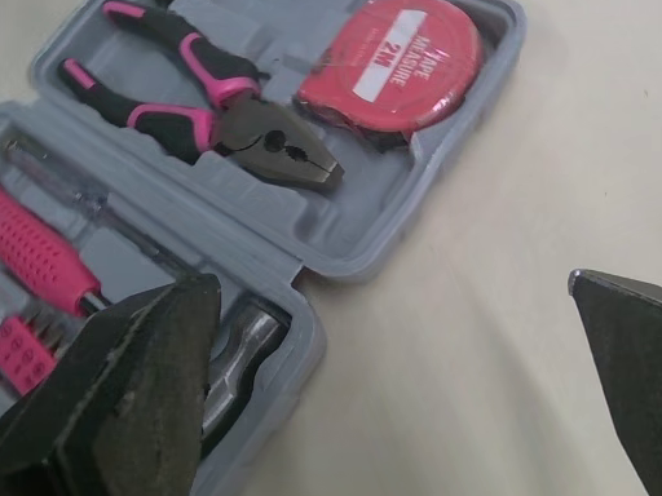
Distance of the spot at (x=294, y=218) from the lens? ~17.8 cm
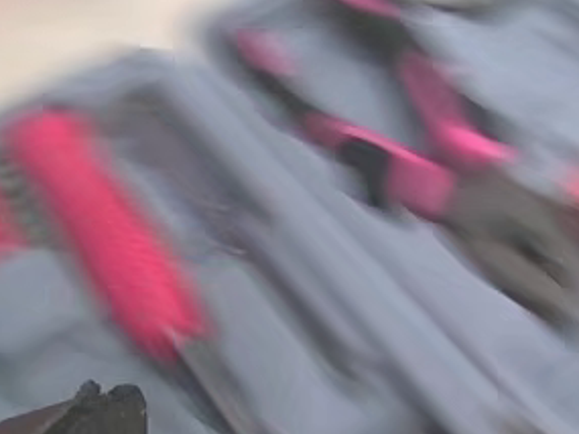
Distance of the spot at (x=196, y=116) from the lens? ~25.3 cm
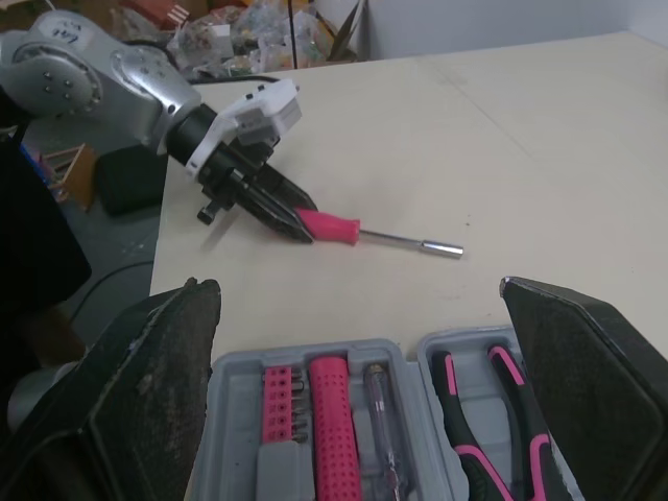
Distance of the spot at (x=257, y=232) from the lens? ~36.4 cm
